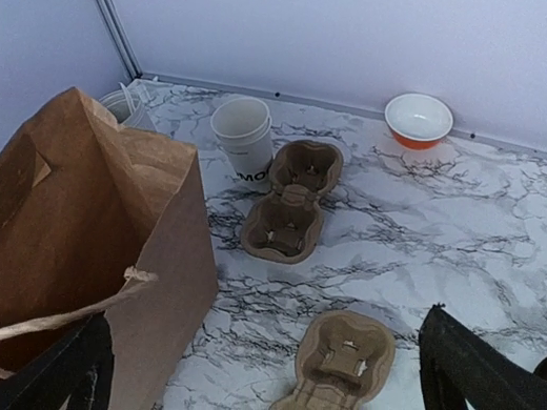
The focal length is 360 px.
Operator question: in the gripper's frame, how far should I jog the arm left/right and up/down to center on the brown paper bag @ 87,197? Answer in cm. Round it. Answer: 15cm left / 7cm down
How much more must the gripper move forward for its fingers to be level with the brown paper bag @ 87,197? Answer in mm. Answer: around 176mm
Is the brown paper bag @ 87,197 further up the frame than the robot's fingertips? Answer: yes
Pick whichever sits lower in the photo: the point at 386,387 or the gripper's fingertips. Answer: the point at 386,387
